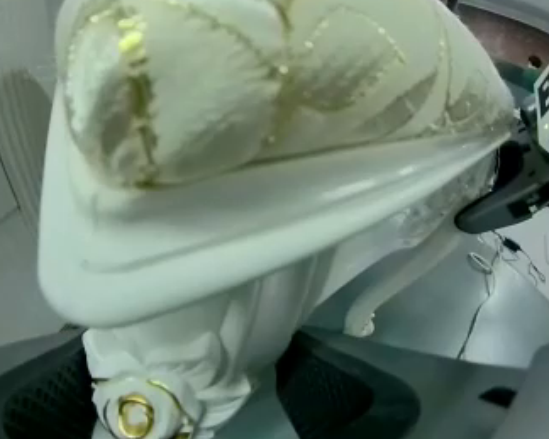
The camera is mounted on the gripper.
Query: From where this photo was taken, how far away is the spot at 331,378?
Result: Approx. 69 millimeters.
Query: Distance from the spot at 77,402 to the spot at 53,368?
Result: Approx. 24 millimeters.
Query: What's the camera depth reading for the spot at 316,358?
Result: Approx. 74 millimeters.
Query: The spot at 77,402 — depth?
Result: Approx. 57 millimeters.
